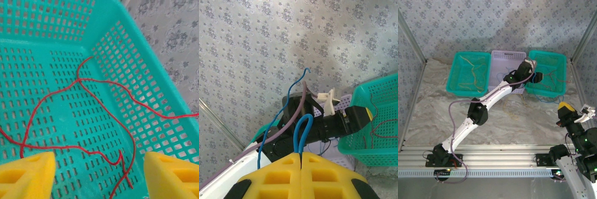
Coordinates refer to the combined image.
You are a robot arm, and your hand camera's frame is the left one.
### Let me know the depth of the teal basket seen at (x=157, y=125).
The camera is separated from the teal basket seen at (x=157, y=125) by 9.6 in.

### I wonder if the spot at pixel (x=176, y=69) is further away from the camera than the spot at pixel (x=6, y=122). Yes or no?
Yes

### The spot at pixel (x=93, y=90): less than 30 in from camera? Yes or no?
Yes

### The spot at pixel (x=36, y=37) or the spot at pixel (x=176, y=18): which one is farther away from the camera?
Checking the spot at pixel (x=36, y=37) against the spot at pixel (x=176, y=18), the farther from the camera turns out to be the spot at pixel (x=176, y=18).

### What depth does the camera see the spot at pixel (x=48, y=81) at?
From where the picture was taken, the spot at pixel (x=48, y=81) is about 10.0 in away.

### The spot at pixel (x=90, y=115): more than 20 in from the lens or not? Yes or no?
No

